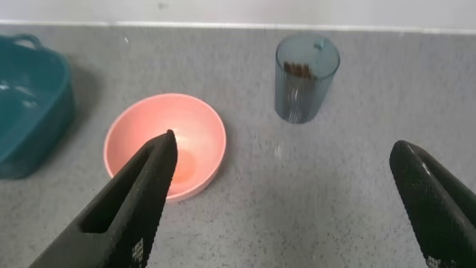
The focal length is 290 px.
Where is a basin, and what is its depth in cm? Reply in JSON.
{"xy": [12, 101], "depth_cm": 46.1}
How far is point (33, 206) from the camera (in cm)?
39.2
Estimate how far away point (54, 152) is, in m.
0.429
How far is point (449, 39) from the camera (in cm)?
56.0
